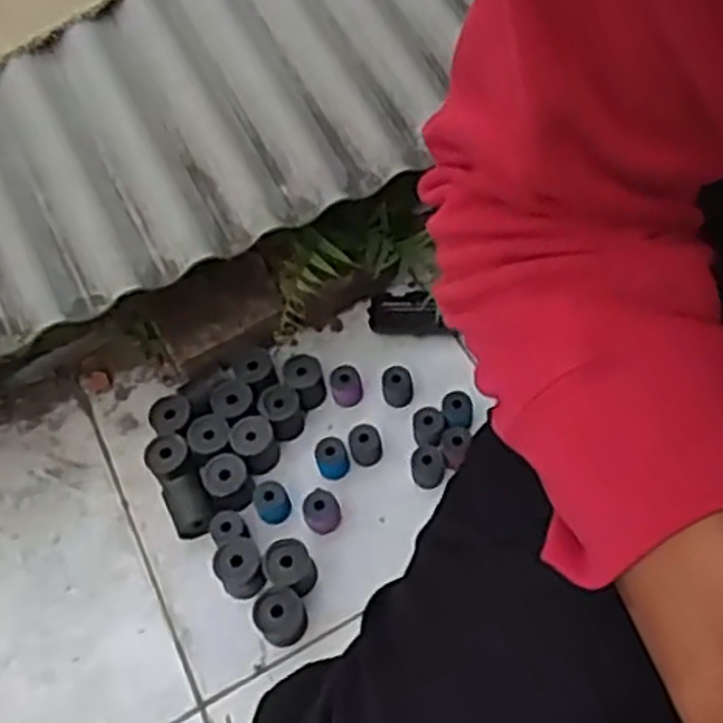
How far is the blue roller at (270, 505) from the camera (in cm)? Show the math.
Edge pixels: (272, 480), (272, 525)
True size ≈ 4.5 cm
Size in the image = 525 - 480 = 45 px
Focal length ≈ 870 px
Depth = focal length × true size / size in the image = 870 × 4.5 / 45 = 87.0 cm
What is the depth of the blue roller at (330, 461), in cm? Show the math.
Edge pixels: (332, 436), (332, 480)
True size ≈ 4.6 cm
Size in the image = 480 - 436 = 44 px
Depth = focal length × true size / size in the image = 870 × 4.6 / 44 = 91.0 cm
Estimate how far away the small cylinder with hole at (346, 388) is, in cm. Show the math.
Edge pixels: (345, 364), (345, 408)
True size ≈ 4.8 cm
Size in the image = 408 - 364 = 44 px
Depth = focal length × true size / size in the image = 870 × 4.8 / 44 = 94.9 cm
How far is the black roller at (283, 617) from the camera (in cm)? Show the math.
Edge pixels: (280, 587), (280, 647)
True size ≈ 5.7 cm
Size in the image = 647 - 587 = 60 px
Depth = focal length × true size / size in the image = 870 × 5.7 / 60 = 82.7 cm
